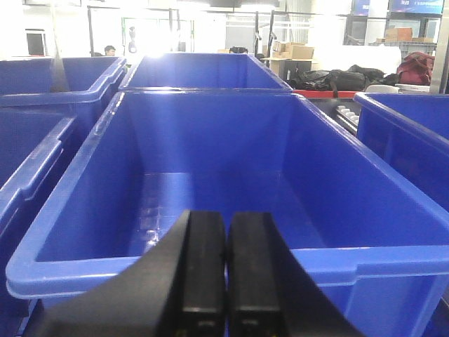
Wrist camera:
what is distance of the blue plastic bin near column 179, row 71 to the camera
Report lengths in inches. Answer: The blue plastic bin near column 179, row 71 sits about 42.9in away.
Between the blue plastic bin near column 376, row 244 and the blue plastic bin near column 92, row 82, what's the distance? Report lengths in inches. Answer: I'd say 28.8in.
